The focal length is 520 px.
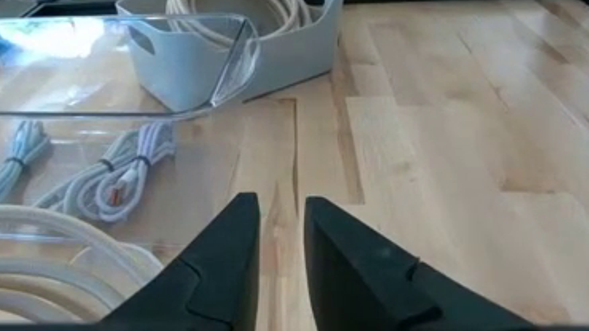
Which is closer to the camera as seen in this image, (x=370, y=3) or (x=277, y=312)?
(x=277, y=312)

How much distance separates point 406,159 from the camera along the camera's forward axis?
32.1 cm

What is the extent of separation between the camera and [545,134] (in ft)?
1.10

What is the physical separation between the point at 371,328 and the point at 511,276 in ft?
0.64

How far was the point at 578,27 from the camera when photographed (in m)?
0.44

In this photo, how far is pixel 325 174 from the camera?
0.31 m

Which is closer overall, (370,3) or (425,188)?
(425,188)

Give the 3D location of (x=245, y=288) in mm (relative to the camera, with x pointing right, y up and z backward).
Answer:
(-7, -18, -75)

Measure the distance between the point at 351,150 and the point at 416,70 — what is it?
108mm

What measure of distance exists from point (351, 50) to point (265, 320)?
25.6 cm

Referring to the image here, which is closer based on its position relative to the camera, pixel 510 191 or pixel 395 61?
pixel 510 191

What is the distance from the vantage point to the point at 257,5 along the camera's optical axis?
1.371 ft

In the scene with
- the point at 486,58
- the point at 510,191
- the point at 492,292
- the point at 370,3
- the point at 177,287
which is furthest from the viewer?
the point at 370,3

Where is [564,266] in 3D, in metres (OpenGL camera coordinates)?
(0.118, -0.044, -0.245)

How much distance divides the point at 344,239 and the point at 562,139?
288mm

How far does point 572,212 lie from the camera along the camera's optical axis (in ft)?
0.89

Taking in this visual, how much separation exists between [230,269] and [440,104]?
1.032ft

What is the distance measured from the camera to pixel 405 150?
32.7 cm

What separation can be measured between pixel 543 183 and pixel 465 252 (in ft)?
0.20

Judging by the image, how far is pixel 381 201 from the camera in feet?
0.97

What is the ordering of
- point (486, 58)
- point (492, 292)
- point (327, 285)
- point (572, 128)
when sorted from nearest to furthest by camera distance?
point (327, 285)
point (492, 292)
point (572, 128)
point (486, 58)

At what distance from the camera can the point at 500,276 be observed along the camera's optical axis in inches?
9.56

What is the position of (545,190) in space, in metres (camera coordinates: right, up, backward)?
(0.127, -0.012, -0.281)
